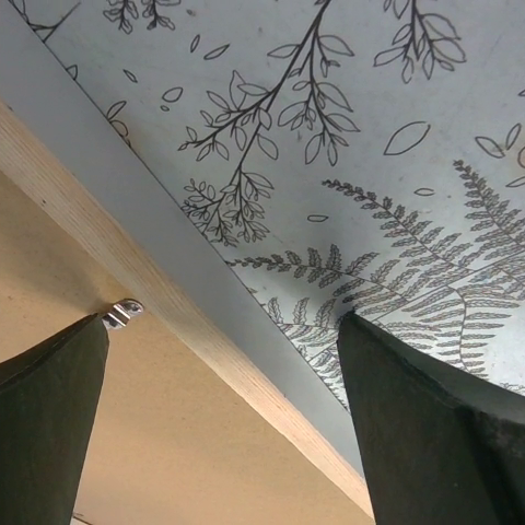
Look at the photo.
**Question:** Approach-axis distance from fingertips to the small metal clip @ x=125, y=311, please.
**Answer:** 0.6 cm.

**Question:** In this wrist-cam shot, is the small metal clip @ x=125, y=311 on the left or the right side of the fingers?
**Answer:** Left.

